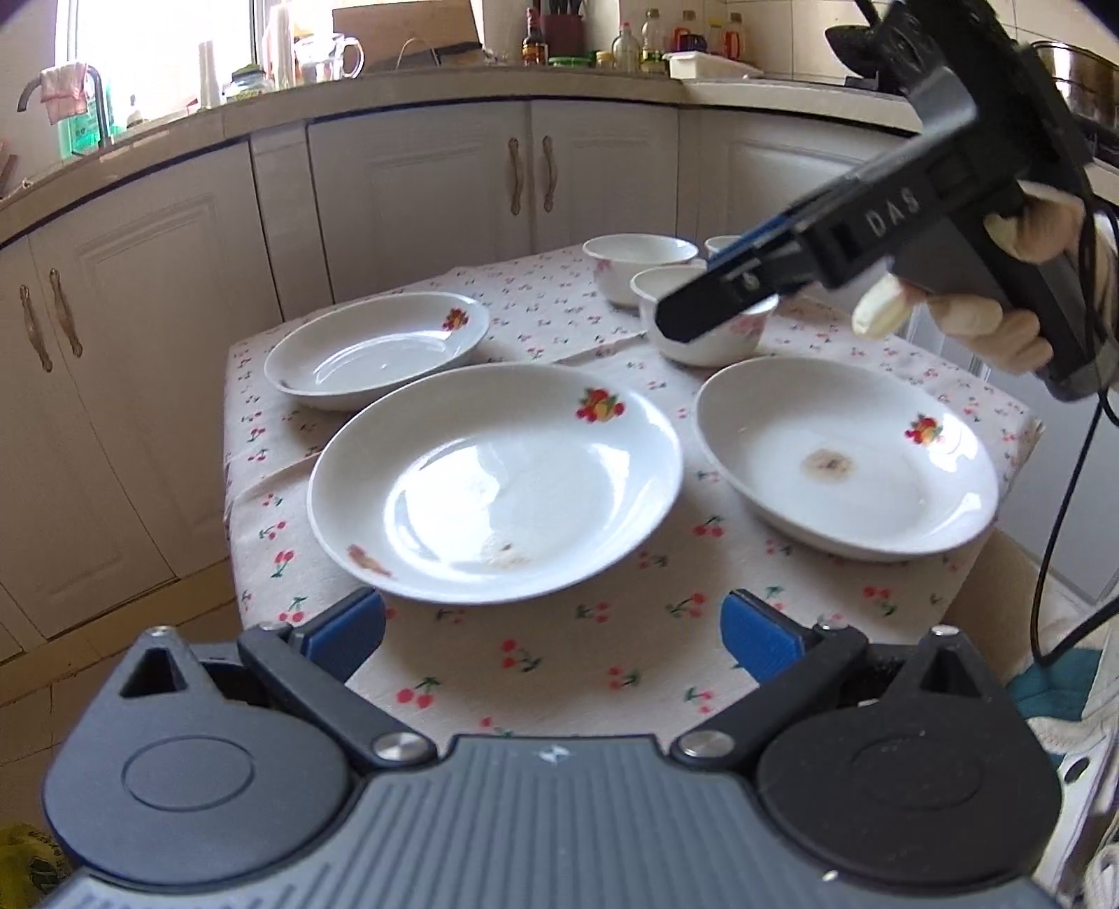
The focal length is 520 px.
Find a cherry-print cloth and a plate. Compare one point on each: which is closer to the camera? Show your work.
Cherry-print cloth: at (623, 652), depth ≈ 19.4 cm
Plate: at (499, 481), depth ≈ 27.7 cm
Depths: 19.4 < 27.7
Closer to the camera: cherry-print cloth
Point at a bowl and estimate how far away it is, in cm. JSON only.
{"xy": [623, 263], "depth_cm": 42.6}
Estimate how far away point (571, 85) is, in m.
0.711
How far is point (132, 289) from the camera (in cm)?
53.3
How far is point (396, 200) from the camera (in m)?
0.718
